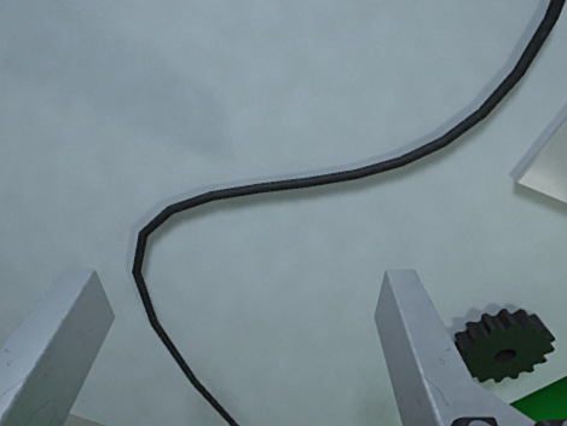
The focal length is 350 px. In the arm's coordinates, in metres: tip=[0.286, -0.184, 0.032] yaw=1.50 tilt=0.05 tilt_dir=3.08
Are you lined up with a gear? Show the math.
Gear: at (499, 337)
Going straight down, the gripper lands at: (255, 204)
Gap right in the image ~ 0.111 m
Gap up in the image ~ -0.065 m
Image right, in the arm's axes = (cos(yaw), sin(yaw)) = (cos(1.50), sin(1.50)) = (0.071, 0.997)
Image up, in the arm's axes = (-sin(yaw), cos(yaw)) = (-0.997, 0.071)
Move = gap right * image right + gap up * image up = 0.111 * (0.071, 0.997) + (-0.065) * (-0.997, 0.071) = (0.073, 0.106) m
New position = tip + move = (0.286, -0.184) + (0.073, 0.106) = (0.359, -0.078) m
Length of the move = sqrt(0.073**2 + 0.106**2) = 0.129 m
Lined up (within 0.02 m)? 0.129 >= 0.02, so no
